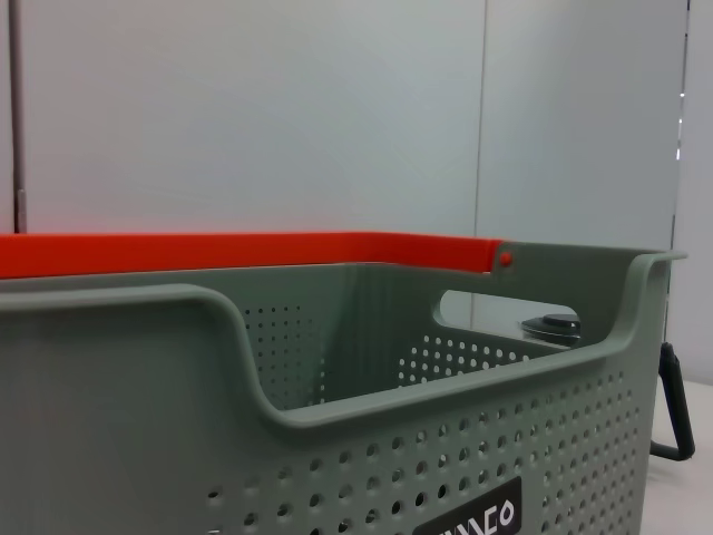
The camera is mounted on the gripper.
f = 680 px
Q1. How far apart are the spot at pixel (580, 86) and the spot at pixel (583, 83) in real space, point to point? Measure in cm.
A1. About 0.6 cm, straight-line.

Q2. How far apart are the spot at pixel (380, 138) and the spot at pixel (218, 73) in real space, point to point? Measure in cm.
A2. About 15.3 cm, straight-line.

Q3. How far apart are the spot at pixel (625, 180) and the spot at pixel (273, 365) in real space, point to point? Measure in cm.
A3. About 53.6 cm, straight-line.

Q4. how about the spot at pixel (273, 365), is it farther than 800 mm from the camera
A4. No

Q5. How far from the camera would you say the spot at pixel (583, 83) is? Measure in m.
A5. About 0.733 m.

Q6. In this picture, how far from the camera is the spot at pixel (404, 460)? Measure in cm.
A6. It's 21.4 cm away.

